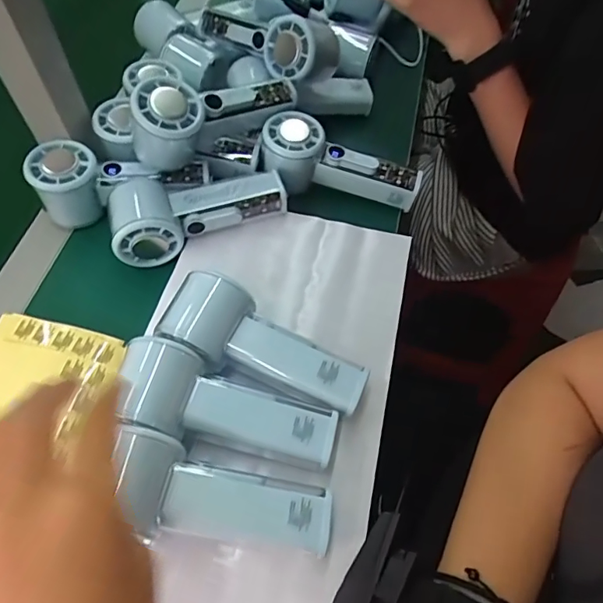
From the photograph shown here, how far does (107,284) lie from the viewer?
0.483m

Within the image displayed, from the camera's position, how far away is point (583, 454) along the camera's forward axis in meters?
0.285

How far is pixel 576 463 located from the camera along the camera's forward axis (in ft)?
0.936

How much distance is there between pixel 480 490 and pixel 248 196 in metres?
0.291

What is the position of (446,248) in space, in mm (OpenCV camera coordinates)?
(221, -81, 727)

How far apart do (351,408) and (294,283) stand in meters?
0.127

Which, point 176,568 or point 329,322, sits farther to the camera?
point 329,322

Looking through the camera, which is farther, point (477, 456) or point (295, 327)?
point (295, 327)

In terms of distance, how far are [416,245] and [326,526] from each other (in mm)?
560

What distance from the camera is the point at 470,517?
290mm

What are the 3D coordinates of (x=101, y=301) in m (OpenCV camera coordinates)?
(-0.202, 0.000, 0.485)

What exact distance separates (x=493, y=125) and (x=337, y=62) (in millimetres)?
201

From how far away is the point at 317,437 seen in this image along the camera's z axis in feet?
1.051

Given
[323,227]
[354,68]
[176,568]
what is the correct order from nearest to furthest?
[176,568]
[323,227]
[354,68]

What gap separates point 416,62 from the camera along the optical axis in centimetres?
55.3

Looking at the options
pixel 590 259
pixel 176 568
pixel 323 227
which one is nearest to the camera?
pixel 176 568

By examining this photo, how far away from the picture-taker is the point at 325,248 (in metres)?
0.433

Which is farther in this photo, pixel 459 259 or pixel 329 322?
pixel 459 259

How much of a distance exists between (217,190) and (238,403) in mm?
198

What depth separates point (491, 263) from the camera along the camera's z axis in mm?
718

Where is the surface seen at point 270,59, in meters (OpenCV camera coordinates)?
(-0.030, -0.235, 0.465)

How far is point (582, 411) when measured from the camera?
29.5 cm

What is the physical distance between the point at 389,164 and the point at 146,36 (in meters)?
0.326
